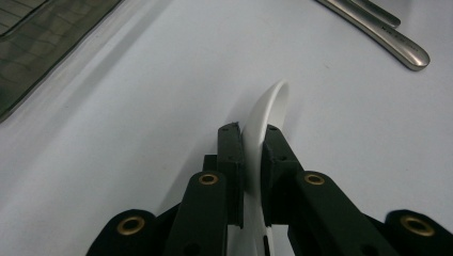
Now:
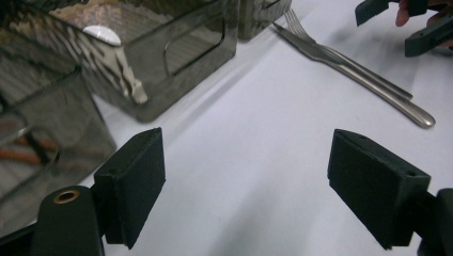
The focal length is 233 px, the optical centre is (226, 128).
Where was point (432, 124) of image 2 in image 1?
[425, 64]
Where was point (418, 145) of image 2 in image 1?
[406, 99]
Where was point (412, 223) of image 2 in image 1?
on the gripper
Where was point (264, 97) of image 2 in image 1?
[190, 49]
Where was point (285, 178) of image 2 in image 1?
hidden
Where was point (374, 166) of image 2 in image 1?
on the gripper
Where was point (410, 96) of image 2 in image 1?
[398, 22]
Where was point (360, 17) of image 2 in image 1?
out of view
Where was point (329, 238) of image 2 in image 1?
out of view
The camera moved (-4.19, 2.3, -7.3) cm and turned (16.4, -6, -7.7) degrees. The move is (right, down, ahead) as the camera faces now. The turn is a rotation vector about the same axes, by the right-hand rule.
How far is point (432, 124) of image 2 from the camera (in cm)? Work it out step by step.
Same point in image 1: (425, 64)
Lens distortion: small
Without the rotation = (425, 64) rotated by (-16.4, 6, 7.7) degrees = (469, 160)
Parallax in x = 469 - 432 = 37 px
Pixels from centre = 469 - 226 = 243 px
Depth = (focal length * move right - pixels from centre * move ahead) / parallax = (233 * (-4.19) - 243 * (-7.3)) / 37 = (-976.27 - (-1773.9)) / 37 = 797.63 / 37 = 21.6 cm
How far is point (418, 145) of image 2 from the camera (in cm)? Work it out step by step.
Same point in image 1: (406, 99)
Lens distortion: small
Without the rotation = (406, 99) rotated by (-16.4, 6, 7.7) degrees = (451, 196)
Parallax in y = 196 - 145 = 51 px
Pixels from centre = 196 - 128 = 68 px
Depth = (focal length * move down - pixels from centre * move ahead) / parallax = (233 * 2.3 - 68 * (-7.3)) / 51 = (535.9 - (-496.4)) / 51 = 1032.3 / 51 = 20.2 cm
